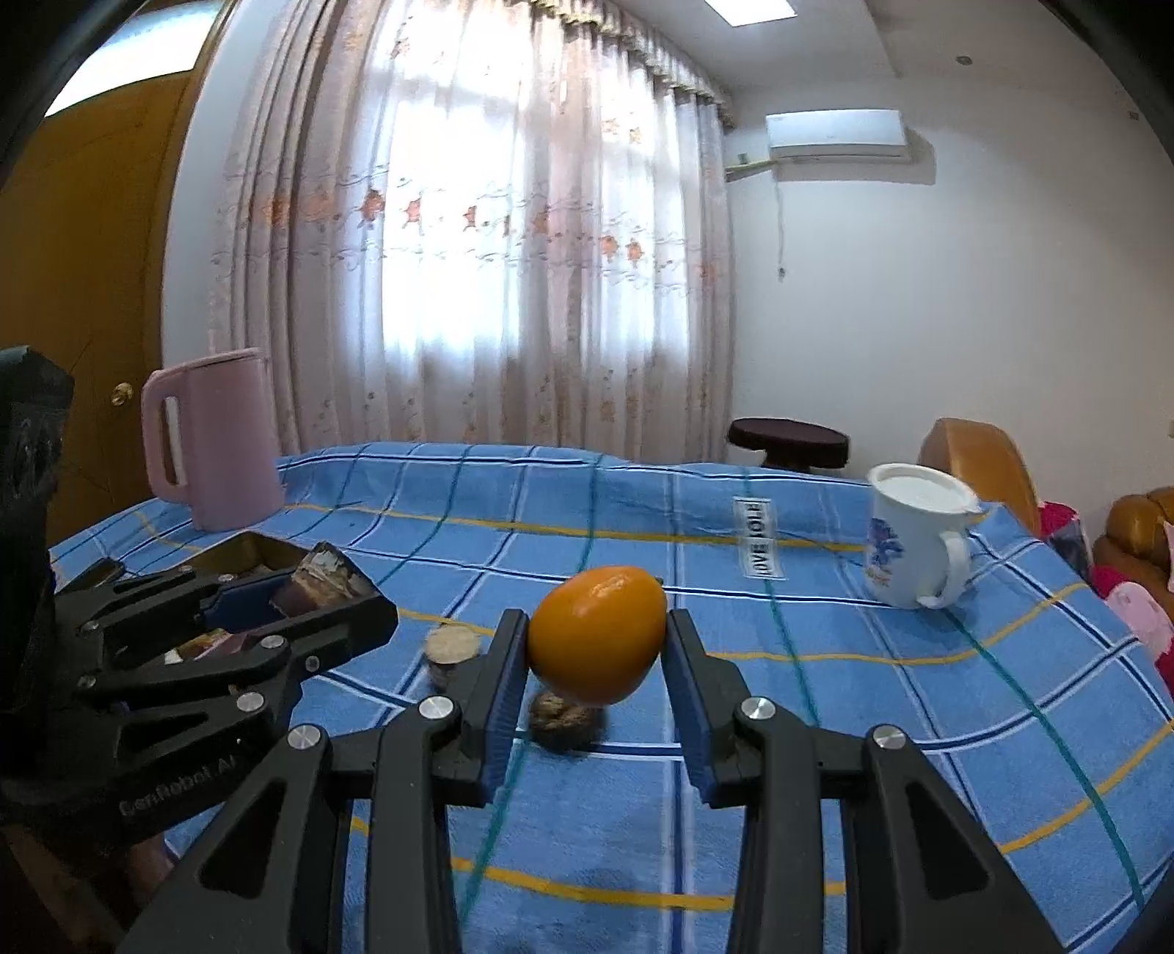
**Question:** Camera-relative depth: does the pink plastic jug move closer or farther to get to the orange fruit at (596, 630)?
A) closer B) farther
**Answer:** A) closer

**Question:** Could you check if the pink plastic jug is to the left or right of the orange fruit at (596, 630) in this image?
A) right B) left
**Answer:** B) left

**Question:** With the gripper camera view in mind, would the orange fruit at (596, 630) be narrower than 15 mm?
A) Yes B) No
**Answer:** B) No

